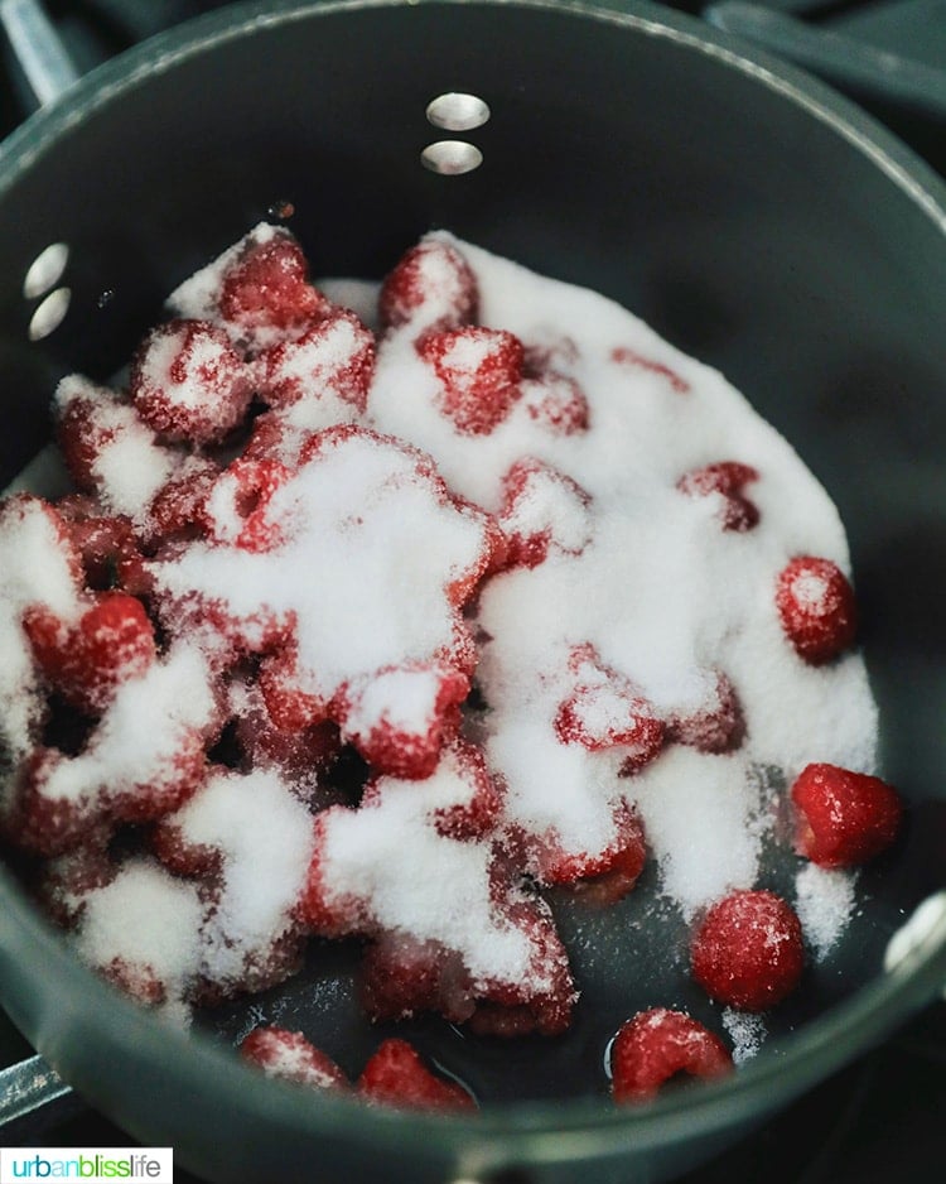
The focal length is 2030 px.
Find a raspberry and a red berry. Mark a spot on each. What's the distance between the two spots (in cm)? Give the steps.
Raspberry: at (111, 447), depth ≈ 37.3 cm
Red berry: at (93, 648), depth ≈ 33.9 cm
Offset in the image plane ≈ 3.6 cm
Depth offset = 37.3 - 33.9 = 3.4 cm
Straight-line distance = sqrt(offset in the image plane^2 + depth offset^2) = sqrt(3.6^2 + 3.4^2) = 5.0 cm
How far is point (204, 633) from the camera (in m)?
0.354
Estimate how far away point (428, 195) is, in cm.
39.8
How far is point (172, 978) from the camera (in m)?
0.339
